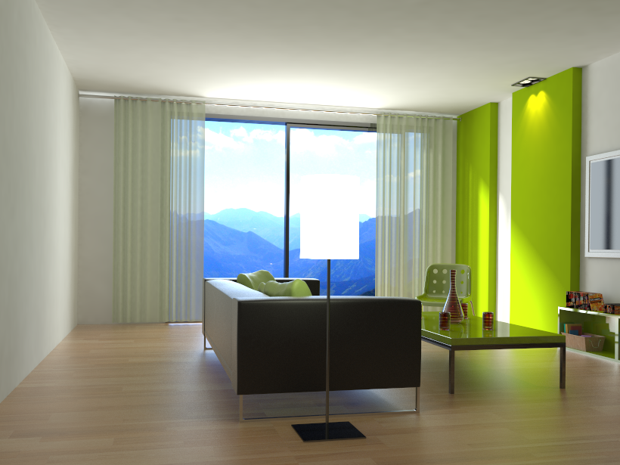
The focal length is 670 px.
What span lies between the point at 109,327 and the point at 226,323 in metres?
3.82

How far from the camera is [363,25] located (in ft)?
17.2

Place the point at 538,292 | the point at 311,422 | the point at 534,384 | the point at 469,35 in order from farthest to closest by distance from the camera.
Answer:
the point at 538,292 → the point at 469,35 → the point at 534,384 → the point at 311,422

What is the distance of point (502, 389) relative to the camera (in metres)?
4.28

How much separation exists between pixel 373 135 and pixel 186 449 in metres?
12.1

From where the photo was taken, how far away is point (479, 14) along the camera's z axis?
497 cm

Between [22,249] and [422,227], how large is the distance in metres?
5.26

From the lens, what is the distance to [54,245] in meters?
5.82

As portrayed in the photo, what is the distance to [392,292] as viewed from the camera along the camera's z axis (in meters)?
8.38

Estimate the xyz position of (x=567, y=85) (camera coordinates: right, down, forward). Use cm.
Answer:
(246, -141, 640)

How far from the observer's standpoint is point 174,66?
6557mm

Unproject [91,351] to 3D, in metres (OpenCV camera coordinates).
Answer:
(-1.84, 1.01, 5.68)

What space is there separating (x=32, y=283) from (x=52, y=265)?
0.98 m

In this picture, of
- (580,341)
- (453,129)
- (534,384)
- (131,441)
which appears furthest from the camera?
(453,129)

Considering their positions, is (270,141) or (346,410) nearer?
(346,410)

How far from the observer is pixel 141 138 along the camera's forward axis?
7740 millimetres

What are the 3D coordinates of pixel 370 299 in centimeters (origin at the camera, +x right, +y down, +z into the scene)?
(32, 36, 359)

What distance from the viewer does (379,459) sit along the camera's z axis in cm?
283

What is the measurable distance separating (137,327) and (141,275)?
642 mm

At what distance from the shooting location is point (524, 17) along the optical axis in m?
5.00

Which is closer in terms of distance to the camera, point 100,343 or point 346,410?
point 346,410

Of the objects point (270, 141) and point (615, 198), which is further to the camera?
point (270, 141)

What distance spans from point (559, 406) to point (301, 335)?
62.7 inches
